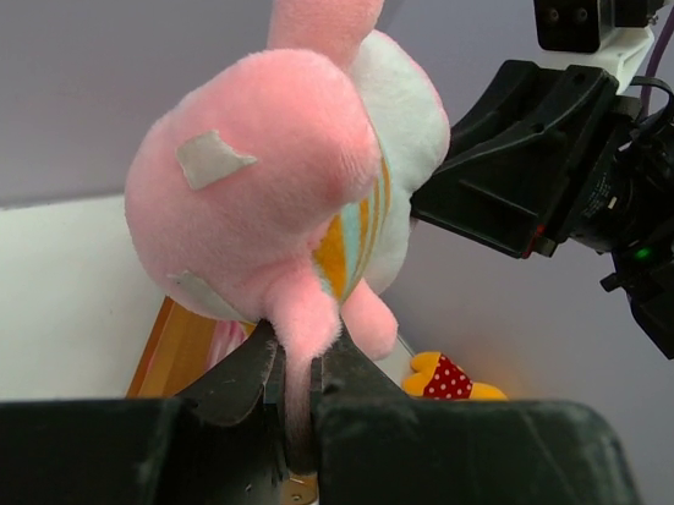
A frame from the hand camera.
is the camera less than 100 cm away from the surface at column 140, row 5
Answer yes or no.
yes
